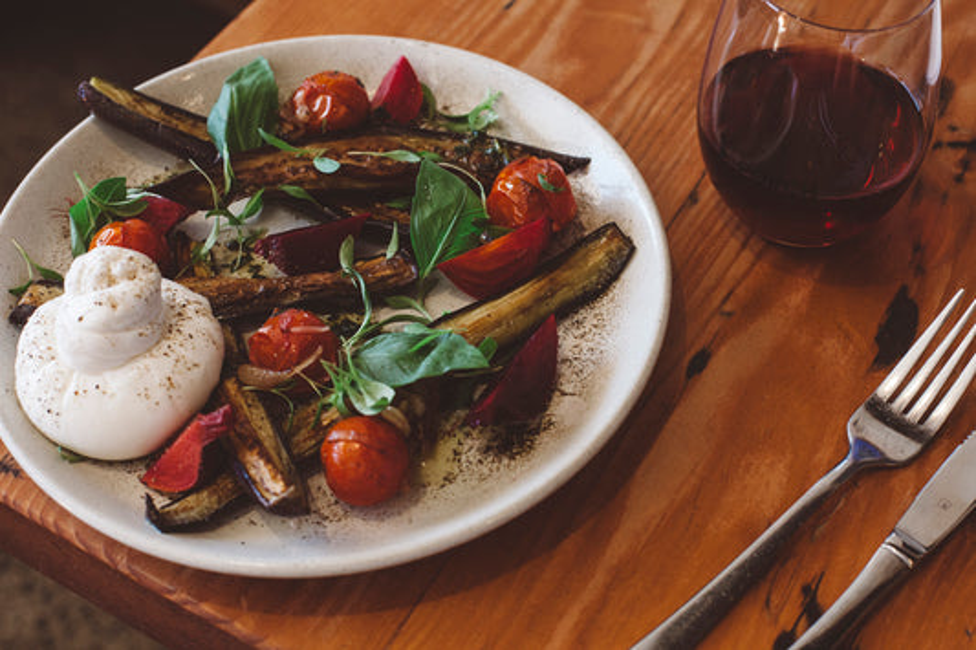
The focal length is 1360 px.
How far should the jaws open to grab the red wine?
a. 15.8 cm b. 8.6 cm c. 29.1 cm
Answer: b. 8.6 cm
how wide would u say the red beet slice located at x=308, y=246 is
Answer: 1.9 cm
